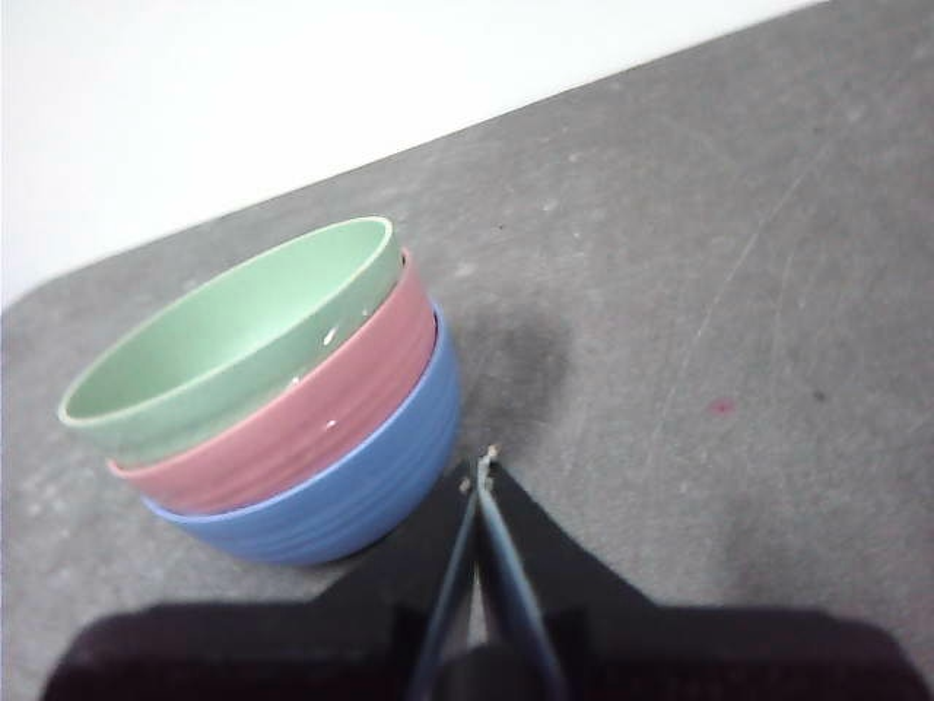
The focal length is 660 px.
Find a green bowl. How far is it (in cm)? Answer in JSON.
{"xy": [241, 336], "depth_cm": 34.9}
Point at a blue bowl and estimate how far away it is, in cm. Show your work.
Location: (345, 507)
Opposite edges: (218, 547), (458, 388)
Span in pixels = √((458 − 218)² + (547 − 388)²) = 288 px
Actual span ≈ 11.3 cm
Depth = focal length × actual span ÷ span in pixels = 660 × 11.3 ÷ 288 = 25.9 cm
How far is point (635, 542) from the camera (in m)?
0.249
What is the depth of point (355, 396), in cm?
23.9
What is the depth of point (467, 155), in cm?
68.3
